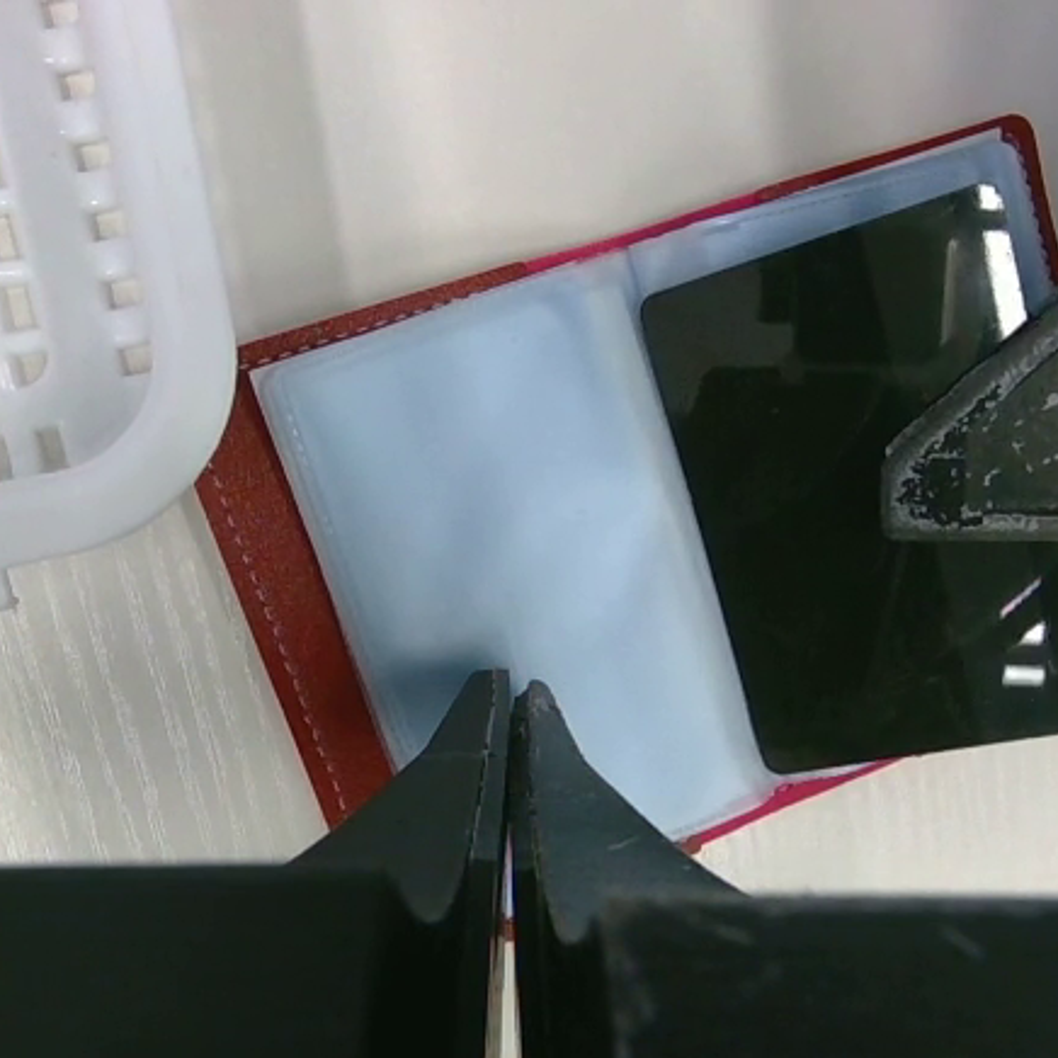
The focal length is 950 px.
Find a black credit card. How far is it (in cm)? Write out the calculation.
Location: (884, 649)
Opposite edges: (816, 242), (935, 750)
Size in pixels = √((935 - 816)² + (750 - 242)²) = 522 px
Real size ≈ 9.0 cm
Distance = focal length × real size / size in pixels = 950 × 9.0 / 522 = 16.4 cm
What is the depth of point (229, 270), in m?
0.141
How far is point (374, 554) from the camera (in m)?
0.150
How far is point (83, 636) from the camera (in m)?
0.140
